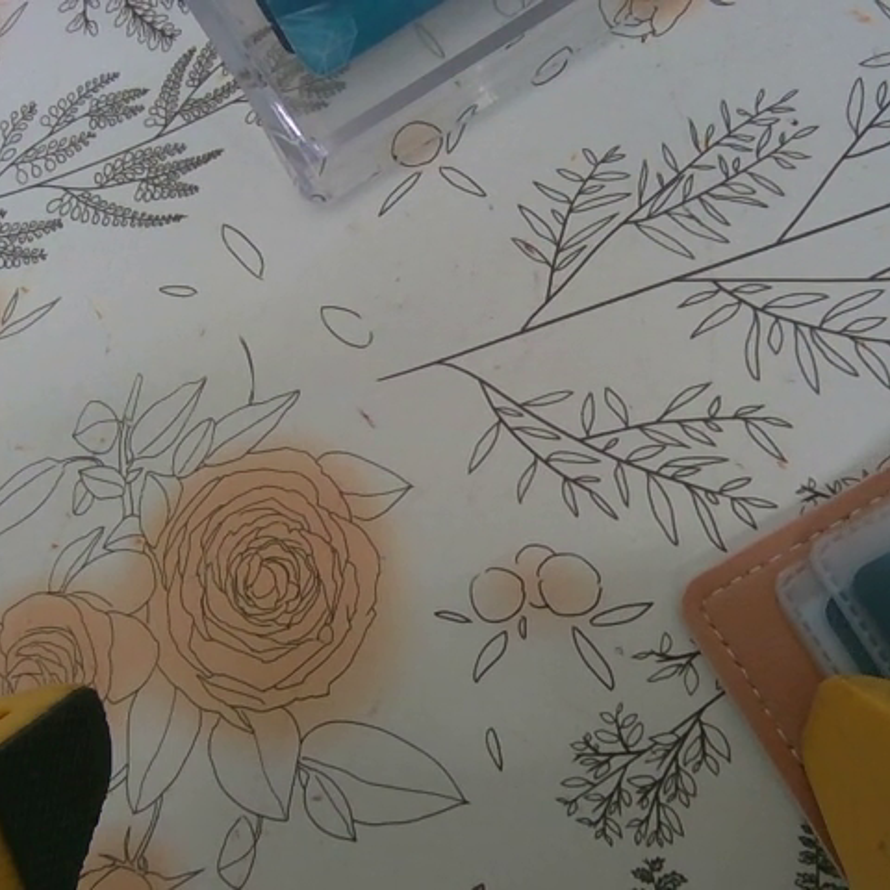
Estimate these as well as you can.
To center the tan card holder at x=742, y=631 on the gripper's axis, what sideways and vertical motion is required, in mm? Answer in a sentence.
The offset is 39 mm to the right and 6 mm up.
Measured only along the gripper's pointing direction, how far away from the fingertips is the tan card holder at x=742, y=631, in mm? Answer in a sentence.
That'd be 10 mm.
